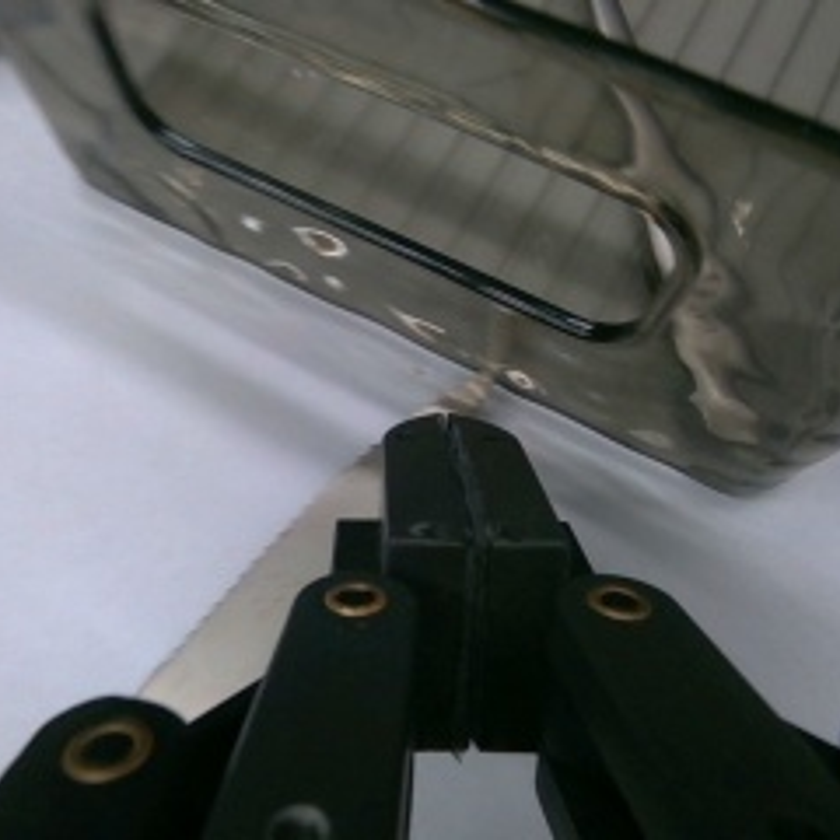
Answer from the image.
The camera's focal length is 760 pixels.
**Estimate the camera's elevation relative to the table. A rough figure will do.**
It's 13 centimeters up.

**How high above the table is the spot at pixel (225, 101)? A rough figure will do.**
It's 0 centimeters up.

